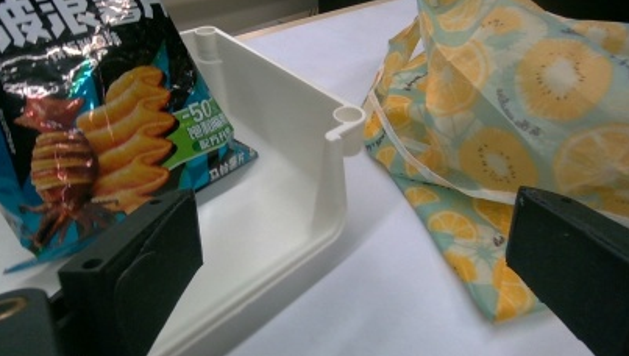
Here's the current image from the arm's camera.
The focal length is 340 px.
[request] How far does the camera sit from the teal chip bag located at column 91, row 125?
[reply] 0.190 metres
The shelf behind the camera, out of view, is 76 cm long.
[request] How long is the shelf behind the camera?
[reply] The shelf behind the camera is 76 cm long.
[request] Pixel column 64, row 42 and pixel column 428, row 264: which one is nearer to the camera?
[reply] pixel column 64, row 42
[request] Work out how far the white tray located at column 302, row 125 is from the camera's viewpoint.
[reply] 0.247 metres
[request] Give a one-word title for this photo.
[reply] Groceries
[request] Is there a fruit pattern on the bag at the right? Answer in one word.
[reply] Yes
[request] how far is pixel column 77, row 348 from pixel column 543, row 170 in real life
[reply] 0.238 metres
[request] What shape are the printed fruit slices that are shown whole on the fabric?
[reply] The whole printed slices are round.
